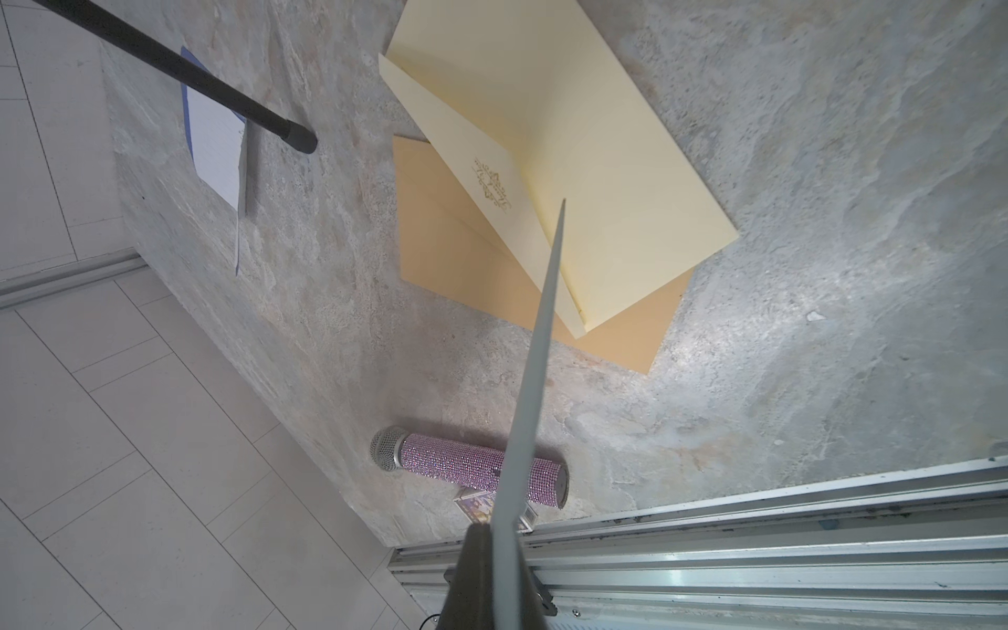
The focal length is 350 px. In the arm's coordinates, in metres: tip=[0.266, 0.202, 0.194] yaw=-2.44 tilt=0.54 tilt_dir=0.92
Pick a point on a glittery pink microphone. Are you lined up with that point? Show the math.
Glittery pink microphone: pixel (446, 460)
Going straight down, the gripper lands at: (633, 279)
Offset right in the picture: about -0.134 m
Offset up in the picture: about -0.207 m
Picture right, in the arm's axes = (cos(yaw), sin(yaw)) = (cos(-2.44), sin(-2.44)) = (-0.764, -0.645)
Picture up, in the arm's axes = (-sin(yaw), cos(yaw)) = (0.645, -0.764)
Move = offset right * picture right + offset up * picture up = -0.134 * (-0.764, -0.645) + (-0.207) * (0.645, -0.764) = (-0.031, 0.245) m
Goal = tip + move = (0.266, 0.202) + (-0.031, 0.245) = (0.235, 0.447) m
Length of the move = sqrt((-0.031)^2 + 0.245^2) = 0.247 m
Lined up (within 0.02 m)? 0.247 >= 0.02, so no
